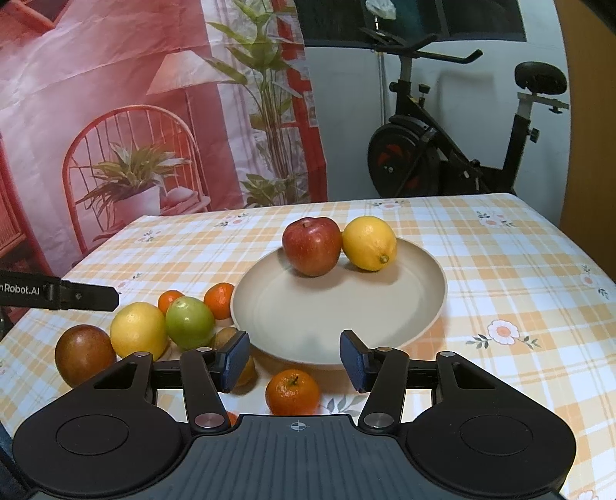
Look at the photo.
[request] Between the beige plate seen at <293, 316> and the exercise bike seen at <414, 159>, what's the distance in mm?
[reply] 1166
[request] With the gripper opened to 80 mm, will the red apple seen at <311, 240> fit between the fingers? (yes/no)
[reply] Yes
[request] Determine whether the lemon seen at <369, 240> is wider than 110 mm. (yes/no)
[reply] No
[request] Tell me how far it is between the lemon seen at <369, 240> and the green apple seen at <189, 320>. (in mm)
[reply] 179
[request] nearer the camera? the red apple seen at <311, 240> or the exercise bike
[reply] red apple
